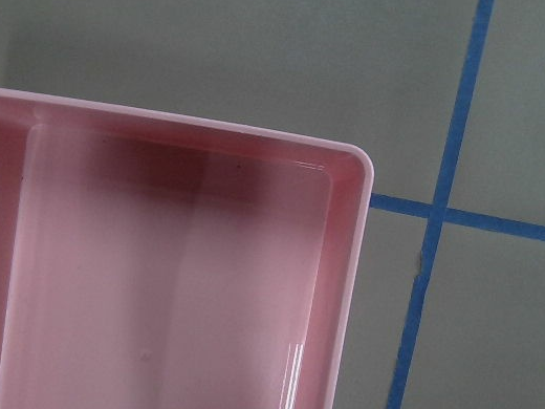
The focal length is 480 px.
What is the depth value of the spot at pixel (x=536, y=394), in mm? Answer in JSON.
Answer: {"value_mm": 345}
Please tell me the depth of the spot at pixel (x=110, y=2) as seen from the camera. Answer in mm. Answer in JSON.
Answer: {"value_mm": 343}
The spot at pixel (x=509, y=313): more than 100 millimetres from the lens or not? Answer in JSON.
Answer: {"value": true}
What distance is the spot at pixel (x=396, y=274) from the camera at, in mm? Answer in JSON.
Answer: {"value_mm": 345}
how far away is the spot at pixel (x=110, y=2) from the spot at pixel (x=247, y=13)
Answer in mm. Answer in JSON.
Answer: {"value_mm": 99}
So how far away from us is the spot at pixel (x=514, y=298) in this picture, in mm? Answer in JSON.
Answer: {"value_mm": 342}
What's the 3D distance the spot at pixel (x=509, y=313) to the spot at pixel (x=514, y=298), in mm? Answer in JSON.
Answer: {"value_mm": 11}
